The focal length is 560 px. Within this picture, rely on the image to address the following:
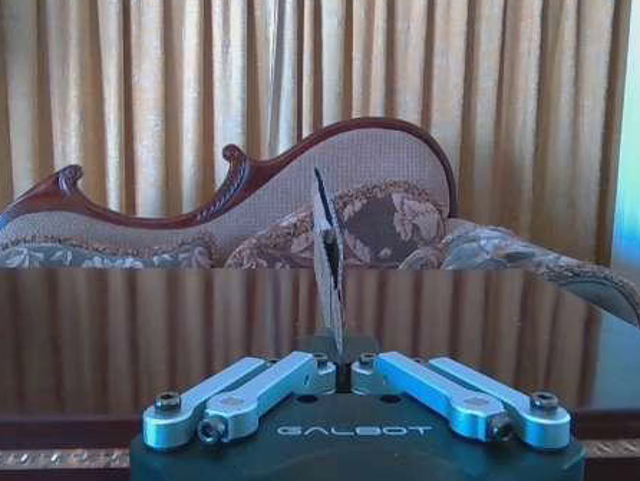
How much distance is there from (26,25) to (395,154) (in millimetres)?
1663

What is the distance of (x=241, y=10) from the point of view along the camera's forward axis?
2356 millimetres

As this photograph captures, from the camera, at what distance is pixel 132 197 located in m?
2.491

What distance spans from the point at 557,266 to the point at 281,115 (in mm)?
1516

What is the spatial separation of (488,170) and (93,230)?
5.727ft

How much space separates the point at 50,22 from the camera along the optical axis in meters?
2.316

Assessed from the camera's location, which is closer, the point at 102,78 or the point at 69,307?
the point at 69,307

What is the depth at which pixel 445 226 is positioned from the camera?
182.0 cm

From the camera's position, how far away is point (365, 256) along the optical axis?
68.95 inches

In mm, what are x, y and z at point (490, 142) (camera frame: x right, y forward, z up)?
(789, 2606, 456)

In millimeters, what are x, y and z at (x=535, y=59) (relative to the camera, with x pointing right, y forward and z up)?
(986, 2541, 828)

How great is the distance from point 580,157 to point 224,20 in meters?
1.756

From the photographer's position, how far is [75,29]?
2.324 meters

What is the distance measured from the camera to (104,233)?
6.205ft

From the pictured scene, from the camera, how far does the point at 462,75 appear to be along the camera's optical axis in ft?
8.316

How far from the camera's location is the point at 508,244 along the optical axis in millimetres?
1549

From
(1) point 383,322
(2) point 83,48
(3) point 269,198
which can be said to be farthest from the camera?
(2) point 83,48

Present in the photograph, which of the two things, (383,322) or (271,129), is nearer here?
(383,322)

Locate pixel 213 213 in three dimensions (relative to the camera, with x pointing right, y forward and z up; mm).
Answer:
(-380, 1988, 98)

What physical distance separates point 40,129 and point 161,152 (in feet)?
1.763

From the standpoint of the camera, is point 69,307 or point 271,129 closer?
point 69,307

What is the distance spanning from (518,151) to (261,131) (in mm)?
1197

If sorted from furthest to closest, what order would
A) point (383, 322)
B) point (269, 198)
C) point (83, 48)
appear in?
point (83, 48) → point (269, 198) → point (383, 322)
